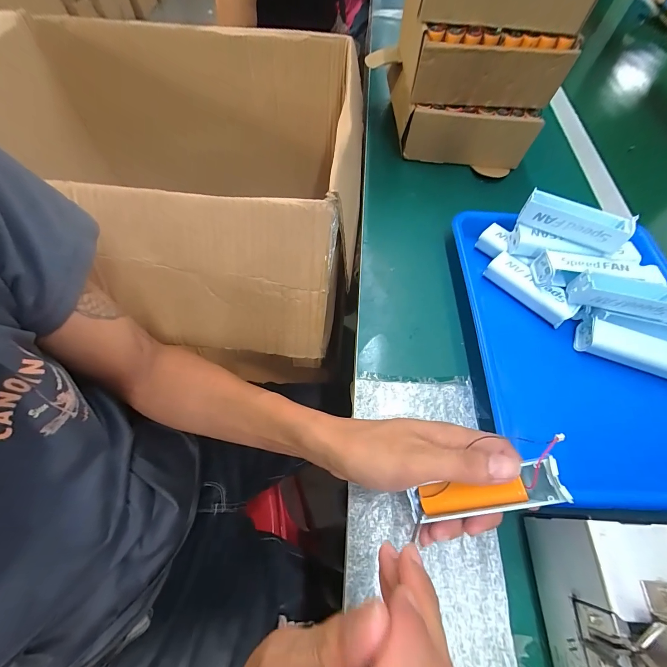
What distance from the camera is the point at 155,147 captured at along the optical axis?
1.947 feet

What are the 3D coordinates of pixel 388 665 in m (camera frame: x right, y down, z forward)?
(0.019, 0.115, 0.108)

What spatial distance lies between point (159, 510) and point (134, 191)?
0.328 metres

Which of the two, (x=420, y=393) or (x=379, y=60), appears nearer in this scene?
(x=420, y=393)

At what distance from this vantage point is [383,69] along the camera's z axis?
48.6cm

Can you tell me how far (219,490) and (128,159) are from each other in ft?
2.049

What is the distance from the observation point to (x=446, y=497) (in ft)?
0.745

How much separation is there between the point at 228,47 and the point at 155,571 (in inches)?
27.37

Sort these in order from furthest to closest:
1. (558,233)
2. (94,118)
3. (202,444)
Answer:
(94,118), (202,444), (558,233)

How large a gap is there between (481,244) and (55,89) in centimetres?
71.9

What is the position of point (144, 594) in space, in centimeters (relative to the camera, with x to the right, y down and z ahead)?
(-19.8, 27.4, 33.0)

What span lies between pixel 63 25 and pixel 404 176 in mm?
568

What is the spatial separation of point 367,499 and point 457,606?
9.6 centimetres

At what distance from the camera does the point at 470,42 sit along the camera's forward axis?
0.363m

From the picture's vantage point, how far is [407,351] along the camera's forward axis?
0.335 m

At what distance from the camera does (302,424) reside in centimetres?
24.7

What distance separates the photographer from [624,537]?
0.192m

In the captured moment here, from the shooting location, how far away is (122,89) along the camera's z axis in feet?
1.759

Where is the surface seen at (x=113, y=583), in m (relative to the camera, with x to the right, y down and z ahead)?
(-0.215, 0.245, 0.307)

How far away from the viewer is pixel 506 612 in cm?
23.3

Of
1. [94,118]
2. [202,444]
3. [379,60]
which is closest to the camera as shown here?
[202,444]

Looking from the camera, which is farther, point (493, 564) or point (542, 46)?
point (542, 46)

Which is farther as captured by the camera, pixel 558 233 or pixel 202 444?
pixel 202 444
